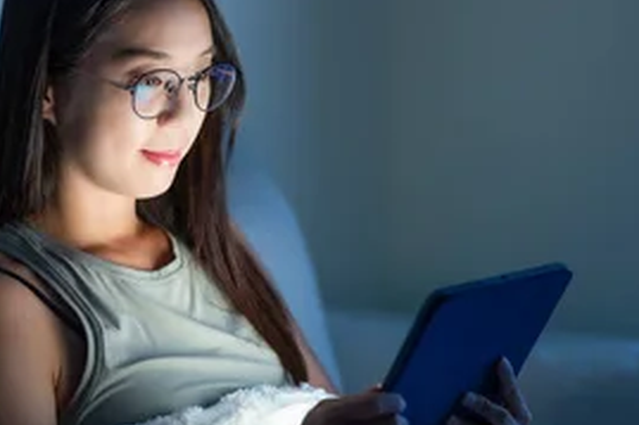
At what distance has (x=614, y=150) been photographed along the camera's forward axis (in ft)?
8.31

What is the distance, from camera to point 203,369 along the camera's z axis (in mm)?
1491

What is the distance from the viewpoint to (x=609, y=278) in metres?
2.56

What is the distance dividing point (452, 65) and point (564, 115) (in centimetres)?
22

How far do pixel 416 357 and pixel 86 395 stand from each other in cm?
32

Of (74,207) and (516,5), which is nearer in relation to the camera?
(74,207)

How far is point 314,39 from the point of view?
2.48 meters

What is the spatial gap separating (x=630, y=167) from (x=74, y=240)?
1224 millimetres

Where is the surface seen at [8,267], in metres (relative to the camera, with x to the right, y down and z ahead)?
(-0.28, 0.05, 1.41)

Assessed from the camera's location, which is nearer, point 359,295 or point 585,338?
point 585,338

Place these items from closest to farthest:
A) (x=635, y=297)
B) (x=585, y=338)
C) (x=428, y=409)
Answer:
(x=428, y=409) → (x=585, y=338) → (x=635, y=297)

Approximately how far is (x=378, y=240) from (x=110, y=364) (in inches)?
53.7

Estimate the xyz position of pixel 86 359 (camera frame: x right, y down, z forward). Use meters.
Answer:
(-0.21, 0.13, 1.42)

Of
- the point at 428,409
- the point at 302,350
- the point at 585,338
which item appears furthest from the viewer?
the point at 585,338

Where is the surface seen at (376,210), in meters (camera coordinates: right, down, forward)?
(0.10, 0.00, 2.73)

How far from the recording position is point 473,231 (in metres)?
2.68

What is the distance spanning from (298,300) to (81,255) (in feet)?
1.59

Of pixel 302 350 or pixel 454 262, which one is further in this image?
pixel 454 262

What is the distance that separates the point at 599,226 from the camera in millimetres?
2559

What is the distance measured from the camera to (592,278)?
2.58 m

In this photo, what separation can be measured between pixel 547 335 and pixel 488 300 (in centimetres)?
77

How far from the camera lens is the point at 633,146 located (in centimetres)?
252

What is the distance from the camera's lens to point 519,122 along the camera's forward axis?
103 inches
